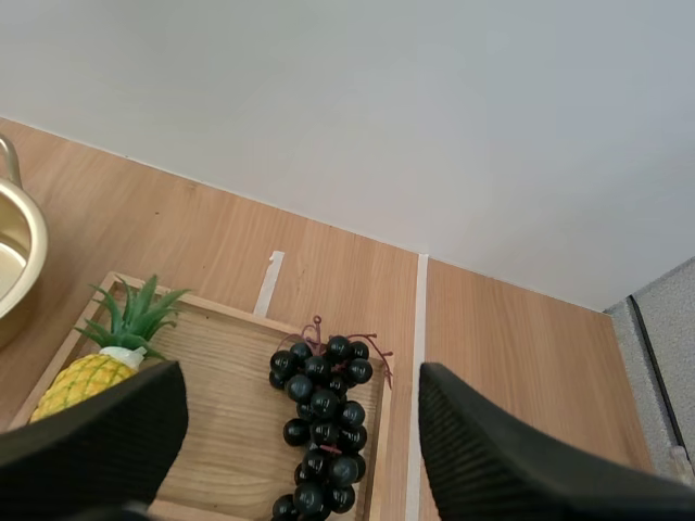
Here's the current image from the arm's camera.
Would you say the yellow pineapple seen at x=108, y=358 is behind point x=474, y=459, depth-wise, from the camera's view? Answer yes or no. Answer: Yes.
